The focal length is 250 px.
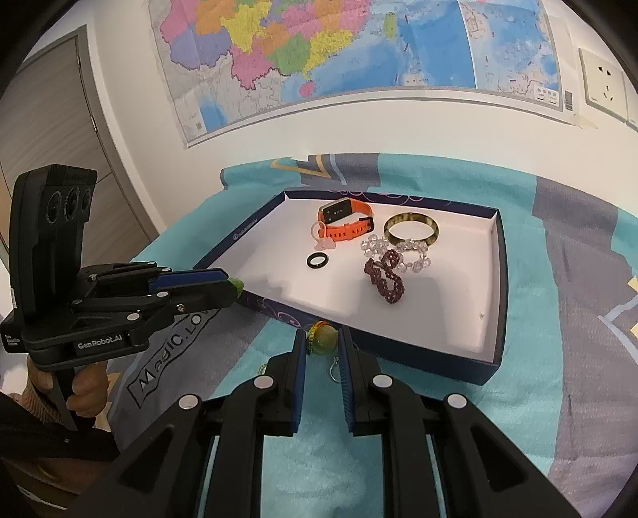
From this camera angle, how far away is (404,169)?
336 mm

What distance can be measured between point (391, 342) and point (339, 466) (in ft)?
0.28

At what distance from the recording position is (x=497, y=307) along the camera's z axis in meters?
0.16

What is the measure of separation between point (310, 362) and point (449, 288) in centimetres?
13.1

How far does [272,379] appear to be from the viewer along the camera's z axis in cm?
7.9

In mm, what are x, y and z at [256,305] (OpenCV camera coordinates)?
(-56, 26, 211)

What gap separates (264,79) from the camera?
0.35m

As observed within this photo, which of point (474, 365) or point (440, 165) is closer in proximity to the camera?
point (474, 365)

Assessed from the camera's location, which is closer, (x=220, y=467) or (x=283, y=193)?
(x=220, y=467)

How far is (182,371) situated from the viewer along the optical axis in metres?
0.19

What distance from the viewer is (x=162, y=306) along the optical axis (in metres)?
0.11

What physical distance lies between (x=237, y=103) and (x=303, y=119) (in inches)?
7.15

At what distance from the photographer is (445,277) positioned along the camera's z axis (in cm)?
19.9

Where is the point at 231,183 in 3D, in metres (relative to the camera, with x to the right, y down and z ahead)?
(-0.228, -0.240, 0.571)

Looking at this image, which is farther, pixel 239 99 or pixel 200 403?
pixel 239 99

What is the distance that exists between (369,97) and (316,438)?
1.392ft

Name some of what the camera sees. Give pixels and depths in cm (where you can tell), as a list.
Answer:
- white floor [458,318]: 16.7 cm
- orange watch band [347,222]
- gold bangle [412,231]
- black ring [318,260]
- silver ring [335,368]
- clear bead bracelet [414,259]

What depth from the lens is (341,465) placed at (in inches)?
4.48
